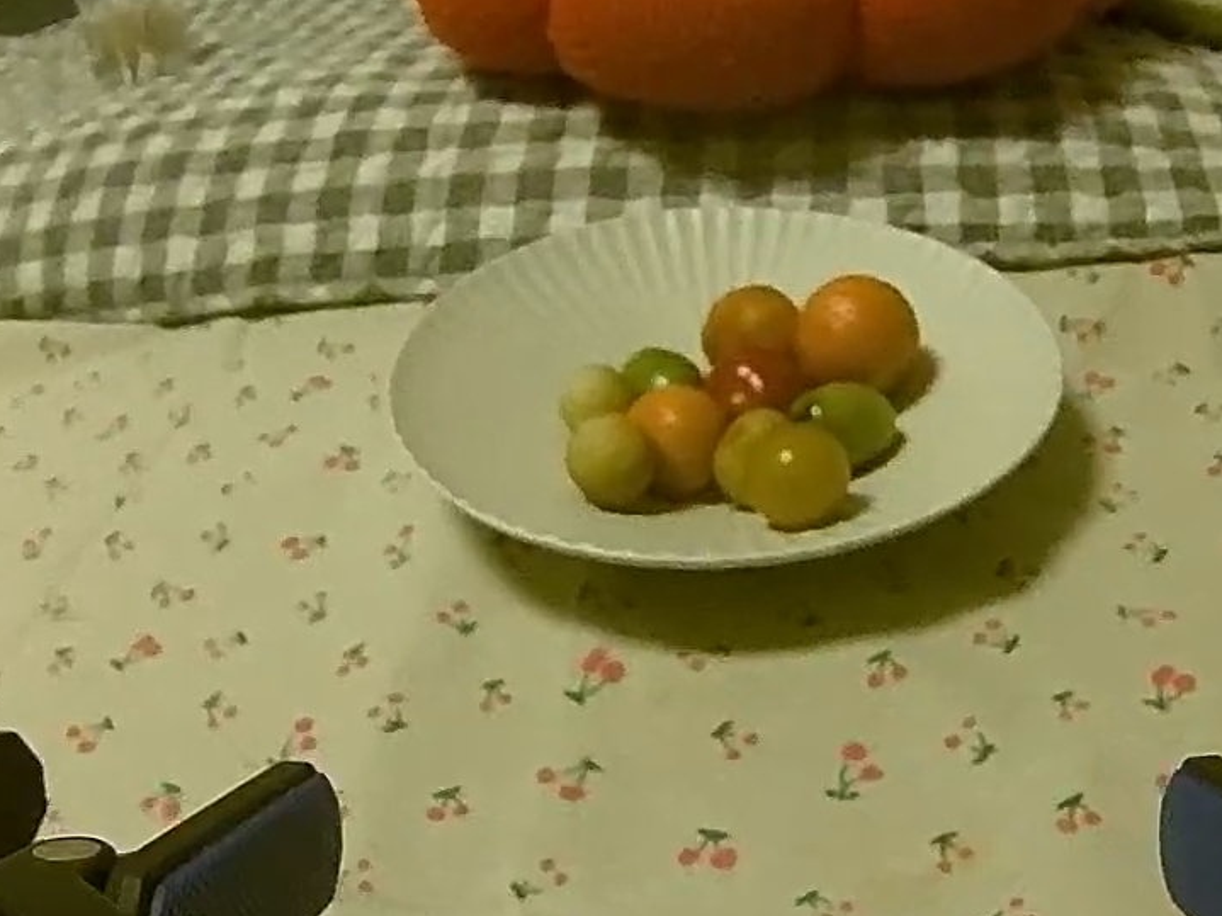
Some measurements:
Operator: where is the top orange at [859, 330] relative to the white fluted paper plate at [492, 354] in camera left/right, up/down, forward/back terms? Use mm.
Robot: right by 120, up by 4, back by 28
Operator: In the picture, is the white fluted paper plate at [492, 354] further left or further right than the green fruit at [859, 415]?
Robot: left
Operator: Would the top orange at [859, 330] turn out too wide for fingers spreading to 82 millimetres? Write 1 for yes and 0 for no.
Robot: 0
